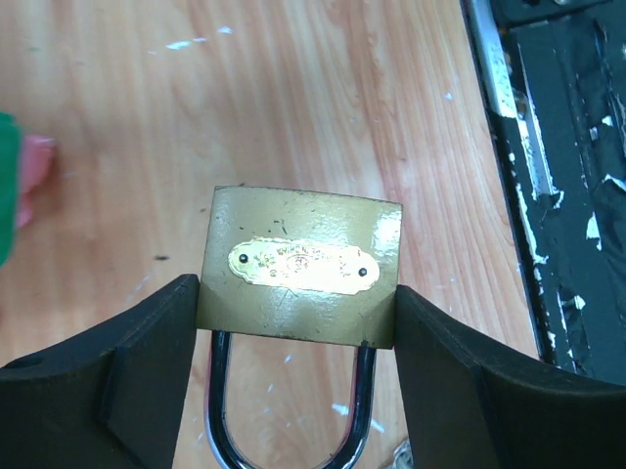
Of the two, the point at 381,214 and the point at 428,333, the one nearest the camera is the point at 428,333.
The camera sees the point at 160,313 at a depth of 4 inches.
From the lens, the point at 276,426 is about 10 inches away.
Out of the point at 361,205 and the point at 470,181, the one further from the camera is the point at 470,181.
A string stretched from the point at 381,214 to the point at 276,426 would measure 7 inches.
The point at 81,292 sits 11 inches from the camera.
